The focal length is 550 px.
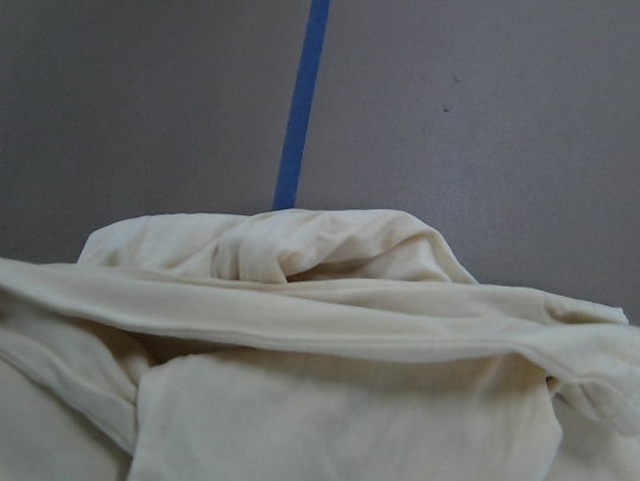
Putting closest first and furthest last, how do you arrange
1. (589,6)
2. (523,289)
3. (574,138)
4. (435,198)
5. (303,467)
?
(303,467) → (523,289) → (435,198) → (574,138) → (589,6)

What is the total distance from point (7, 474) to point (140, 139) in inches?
5.84

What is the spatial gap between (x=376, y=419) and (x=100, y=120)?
18.4 cm

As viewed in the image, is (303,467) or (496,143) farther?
(496,143)

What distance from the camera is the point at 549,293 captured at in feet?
0.805

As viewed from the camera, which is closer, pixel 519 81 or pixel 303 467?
pixel 303 467

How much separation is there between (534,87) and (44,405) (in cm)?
27.7

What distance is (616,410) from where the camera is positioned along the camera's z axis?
19.8cm

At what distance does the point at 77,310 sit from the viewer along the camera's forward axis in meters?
0.185

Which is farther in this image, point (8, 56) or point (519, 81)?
point (519, 81)

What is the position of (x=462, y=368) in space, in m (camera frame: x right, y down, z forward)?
(0.052, 0.046, 0.199)

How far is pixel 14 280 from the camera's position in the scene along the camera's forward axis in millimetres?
184

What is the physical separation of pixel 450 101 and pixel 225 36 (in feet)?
0.401

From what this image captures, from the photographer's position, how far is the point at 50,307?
183mm

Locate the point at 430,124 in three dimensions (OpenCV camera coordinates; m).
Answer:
(0.056, -0.059, 0.281)

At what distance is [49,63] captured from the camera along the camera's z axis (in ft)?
0.877

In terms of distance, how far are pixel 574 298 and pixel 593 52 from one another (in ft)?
0.498

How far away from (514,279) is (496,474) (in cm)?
9.3

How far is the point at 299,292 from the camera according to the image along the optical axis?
21.0 centimetres

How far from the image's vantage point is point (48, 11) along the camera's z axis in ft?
0.914

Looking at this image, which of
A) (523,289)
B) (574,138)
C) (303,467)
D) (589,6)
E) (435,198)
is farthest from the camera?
(589,6)

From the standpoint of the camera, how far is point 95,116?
0.851ft

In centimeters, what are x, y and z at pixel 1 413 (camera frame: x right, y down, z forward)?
(-11.2, 6.1, 19.2)
